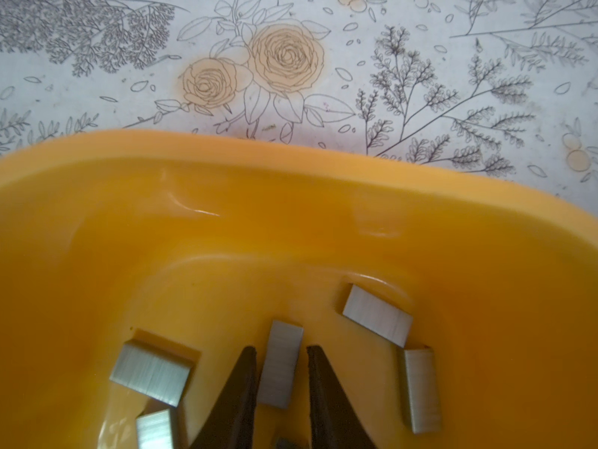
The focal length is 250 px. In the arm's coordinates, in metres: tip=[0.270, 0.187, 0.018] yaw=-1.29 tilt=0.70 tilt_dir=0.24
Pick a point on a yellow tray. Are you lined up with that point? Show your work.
Yellow tray: pixel (240, 156)
Spot straight below the gripper: (279, 359)
Gap right in the picture ≈ -0.010 m
Gap up in the picture ≈ 0.050 m
Picture right, in the arm's axes = (cos(yaw), sin(yaw)) = (cos(-1.29), sin(-1.29)) = (0.277, -0.961)
Picture up, in the arm's axes = (-sin(yaw), cos(yaw)) = (0.961, 0.277)
Move = gap right · picture right + gap up · picture up = -0.010 · (0.277, -0.961) + 0.050 · (0.961, 0.277) = (0.045, 0.023) m
Target = tip + move = (0.270, 0.187) + (0.045, 0.023) = (0.315, 0.210) m
Distance to move = √(0.045² + 0.023²) = 0.051 m
Lined up (within 0.02 m)? 0.051 ≥ 0.02, so no
